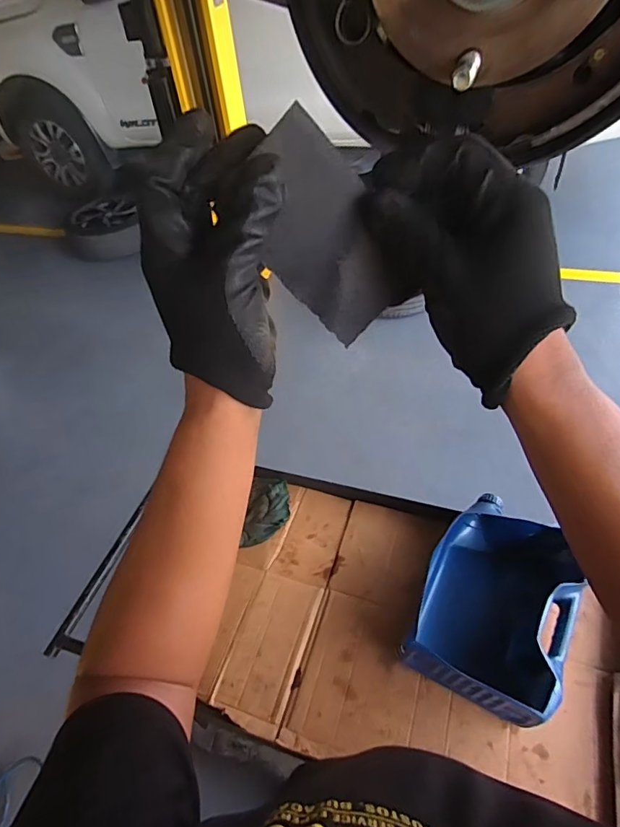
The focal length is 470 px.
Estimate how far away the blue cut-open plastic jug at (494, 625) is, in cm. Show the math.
Endpoints: (531, 521), (474, 704)
Physical size ≈ 30.6 cm
Apparent size = √((531 - 474)² + (704 - 521)²) = 192 px
Depth = focal length × physical size / apparent size = 470 × 30.6 / 192 = 74.9 cm
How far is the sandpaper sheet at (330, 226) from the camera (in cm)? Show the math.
Endpoints: (262, 147), (392, 299)
Physical size ≈ 11.6 cm
Apparent size = √((392 - 262)² + (299 - 147)²) = 200 px
Depth = focal length × physical size / apparent size = 470 × 11.6 / 200 = 27.3 cm
